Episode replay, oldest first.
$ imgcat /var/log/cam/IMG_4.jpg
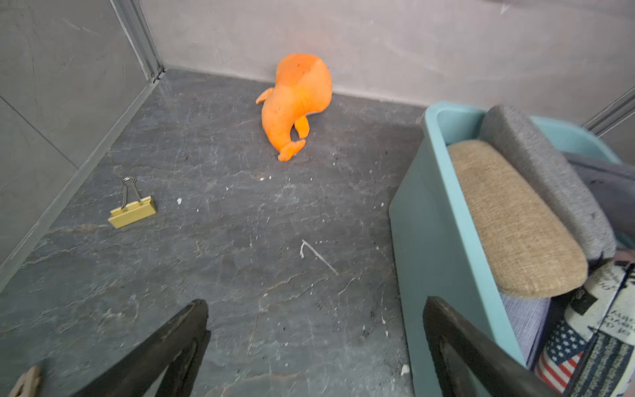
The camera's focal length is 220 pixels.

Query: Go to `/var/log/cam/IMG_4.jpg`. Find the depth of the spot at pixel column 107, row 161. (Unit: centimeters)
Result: 37.4 cm
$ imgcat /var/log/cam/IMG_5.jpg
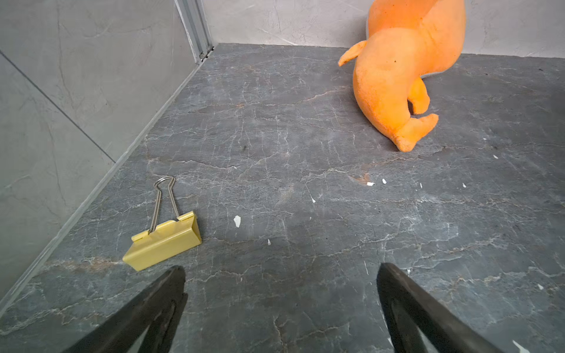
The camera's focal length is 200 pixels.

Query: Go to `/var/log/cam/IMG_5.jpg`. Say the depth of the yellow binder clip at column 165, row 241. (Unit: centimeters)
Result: 15.3 cm
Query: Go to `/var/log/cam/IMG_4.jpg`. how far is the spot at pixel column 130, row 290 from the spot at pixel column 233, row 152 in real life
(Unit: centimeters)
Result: 24.5 cm
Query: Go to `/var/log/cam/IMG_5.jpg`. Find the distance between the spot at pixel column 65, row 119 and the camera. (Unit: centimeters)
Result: 22.7 cm
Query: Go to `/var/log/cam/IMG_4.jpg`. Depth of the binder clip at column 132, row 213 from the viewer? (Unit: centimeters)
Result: 31.7 cm
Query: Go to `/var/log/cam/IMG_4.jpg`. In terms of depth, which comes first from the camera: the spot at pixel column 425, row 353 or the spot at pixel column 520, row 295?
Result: the spot at pixel column 520, row 295
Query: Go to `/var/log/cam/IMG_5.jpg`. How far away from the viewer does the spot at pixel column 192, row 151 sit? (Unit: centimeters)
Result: 23.1 cm
